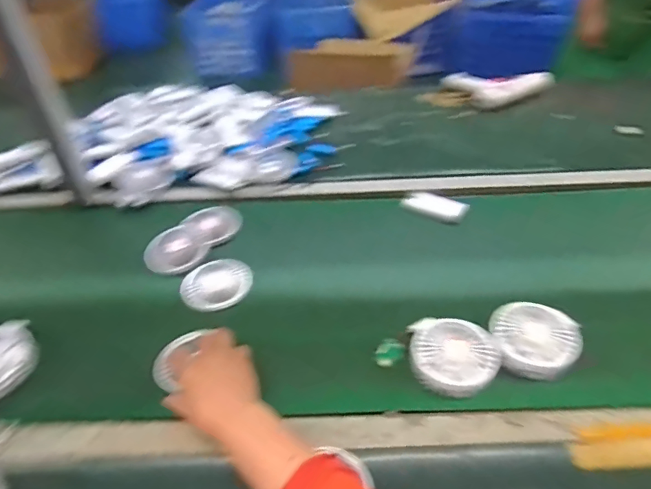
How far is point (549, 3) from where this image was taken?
225.0cm

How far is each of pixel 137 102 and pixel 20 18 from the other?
34.0cm

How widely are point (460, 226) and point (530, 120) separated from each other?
14.24 inches

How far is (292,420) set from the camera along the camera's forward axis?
19.84 inches

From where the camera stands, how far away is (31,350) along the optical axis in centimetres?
58.4

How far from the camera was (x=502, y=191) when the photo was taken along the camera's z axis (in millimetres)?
771

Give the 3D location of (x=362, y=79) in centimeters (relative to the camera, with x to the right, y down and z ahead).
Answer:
(10.7, -47.8, 137.4)

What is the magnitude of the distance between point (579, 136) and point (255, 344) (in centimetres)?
74.1

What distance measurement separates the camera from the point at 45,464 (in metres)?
0.49

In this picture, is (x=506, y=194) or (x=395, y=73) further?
(x=395, y=73)

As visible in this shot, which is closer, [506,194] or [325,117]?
[506,194]

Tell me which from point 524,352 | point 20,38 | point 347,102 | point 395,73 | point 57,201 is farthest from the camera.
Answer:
point 395,73

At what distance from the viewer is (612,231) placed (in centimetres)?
67.6

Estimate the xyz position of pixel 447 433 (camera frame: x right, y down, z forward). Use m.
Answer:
(0.128, 0.198, 0.497)

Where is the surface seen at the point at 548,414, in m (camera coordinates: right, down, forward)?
(0.234, 0.179, 0.500)

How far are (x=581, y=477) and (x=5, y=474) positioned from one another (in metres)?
0.57

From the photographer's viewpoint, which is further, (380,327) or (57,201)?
(57,201)

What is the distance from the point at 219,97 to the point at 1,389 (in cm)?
70.2

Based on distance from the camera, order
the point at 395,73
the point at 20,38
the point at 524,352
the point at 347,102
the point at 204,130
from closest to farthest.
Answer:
the point at 524,352 < the point at 20,38 < the point at 204,130 < the point at 347,102 < the point at 395,73

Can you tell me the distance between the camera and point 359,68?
135.1cm

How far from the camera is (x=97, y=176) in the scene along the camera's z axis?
0.83 m

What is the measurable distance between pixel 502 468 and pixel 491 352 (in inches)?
4.77

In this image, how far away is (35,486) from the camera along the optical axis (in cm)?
47.6
